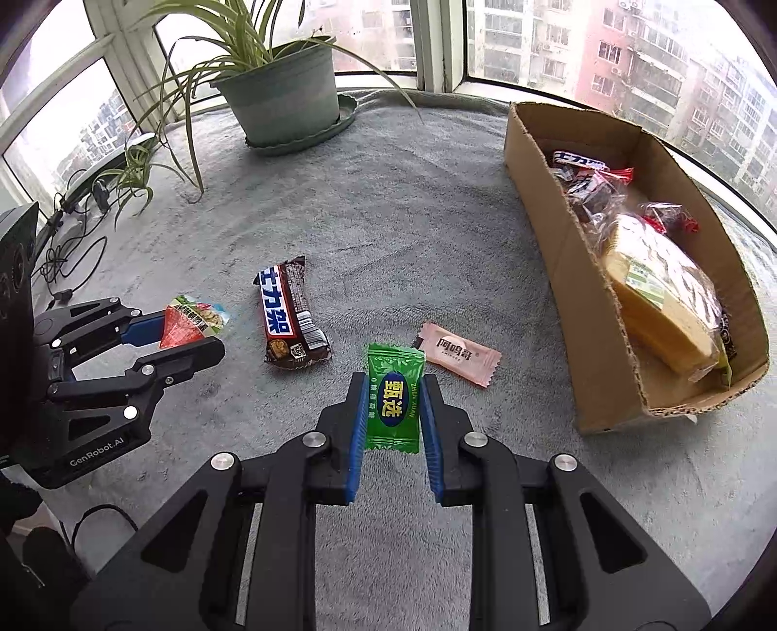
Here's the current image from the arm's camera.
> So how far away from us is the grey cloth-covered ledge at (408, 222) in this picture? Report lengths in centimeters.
21.7 centimeters, roughly.
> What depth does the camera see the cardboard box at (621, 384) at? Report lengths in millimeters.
It's roughly 94 millimeters from the lens.
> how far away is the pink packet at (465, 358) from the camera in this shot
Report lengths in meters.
I'd say 0.159 meters.
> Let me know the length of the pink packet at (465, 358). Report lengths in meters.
About 0.046 meters, I think.
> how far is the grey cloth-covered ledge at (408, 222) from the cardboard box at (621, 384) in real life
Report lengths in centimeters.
They're about 17.6 centimeters apart.
